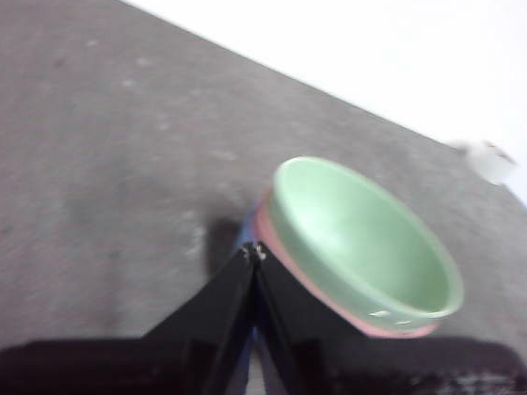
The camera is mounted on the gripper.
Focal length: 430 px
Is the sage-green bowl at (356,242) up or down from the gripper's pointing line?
down
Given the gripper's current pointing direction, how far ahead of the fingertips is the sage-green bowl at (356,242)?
20.8 cm
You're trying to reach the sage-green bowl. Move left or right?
right
